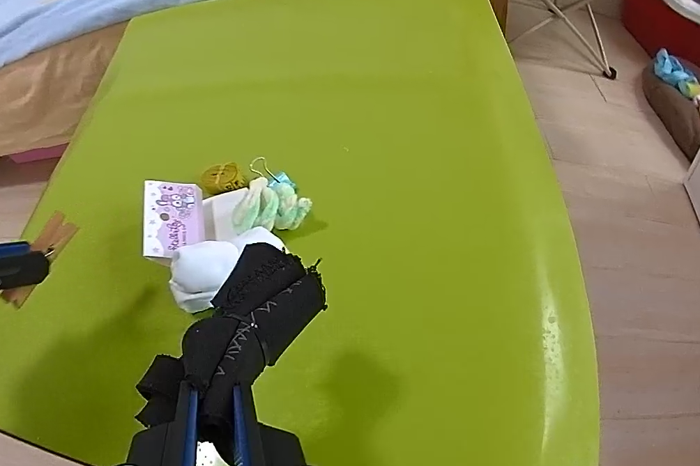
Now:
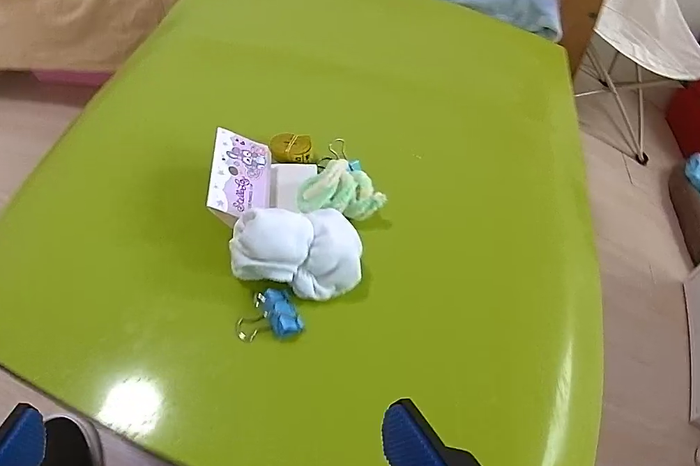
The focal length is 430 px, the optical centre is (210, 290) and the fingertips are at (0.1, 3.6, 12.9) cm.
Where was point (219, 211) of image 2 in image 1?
[157, 257]
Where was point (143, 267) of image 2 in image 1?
[114, 322]
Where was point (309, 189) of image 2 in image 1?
[237, 214]
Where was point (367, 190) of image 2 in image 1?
[291, 199]
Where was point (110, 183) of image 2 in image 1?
[71, 254]
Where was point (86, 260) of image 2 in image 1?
[63, 327]
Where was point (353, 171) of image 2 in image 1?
[276, 184]
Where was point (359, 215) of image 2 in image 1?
[290, 225]
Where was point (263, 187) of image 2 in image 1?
[196, 223]
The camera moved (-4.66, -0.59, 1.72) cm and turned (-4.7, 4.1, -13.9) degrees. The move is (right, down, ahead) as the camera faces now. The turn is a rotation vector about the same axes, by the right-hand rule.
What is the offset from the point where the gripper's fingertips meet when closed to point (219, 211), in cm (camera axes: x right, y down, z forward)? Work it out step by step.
In image 1: (157, 257)
Lens distortion: small
Without the rotation = (157, 257) rotated by (4.7, -4.1, 13.9) degrees = (139, 205)
Parallax in x = 139 - 219 = -80 px
Pixels from centre = 139 - 210 = -71 px
Depth = (focal length * move right - pixels from centre * move ahead) / parallax = (430 * (-4.66) - (-71) * 1.72) / (-80) = (-2003.8 - (-122.12)) / (-80) = -1881.68 / (-80) = 23.5 cm
Right of the camera = (x - centre x) * depth / focal length = (219 - 210) * 23.5 / 430 = 0.5 cm
Down from the camera = (y - centre y) * depth / focal length = (211 - 290) * 23.5 / 430 = -4.3 cm
From the fingertips = (right, down, depth) - fingertips = (0.5, -4.3, 23.5) - (0.1, 3.6, 12.9) = (0.4, -7.9, 10.6) cm
Between the fingers? no
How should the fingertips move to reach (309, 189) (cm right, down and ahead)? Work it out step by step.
In image 1: (237, 214)
Lens distortion: small
Without the rotation = (237, 214) rotated by (4.7, -4.1, 13.9) degrees = (229, 183)
Parallax in x = 229 - 309 = -80 px
Pixels from centre = 229 - 210 = 19 px
Depth = (focal length * move right - pixels from centre * move ahead) / parallax = (430 * (-4.66) - 19 * 1.72) / (-80) = (-2003.8 - 32.68) / (-80) = -2036.48 / (-80) = 25.5 cm
Right of the camera: about 6.0 cm
Down from the camera: about -6.2 cm
From the fingertips = (right, down, depth) - fingertips = (6.0, -6.2, 25.5) - (0.1, 3.6, 12.9) = (5.9, -9.8, 12.6) cm
Between the fingers? no
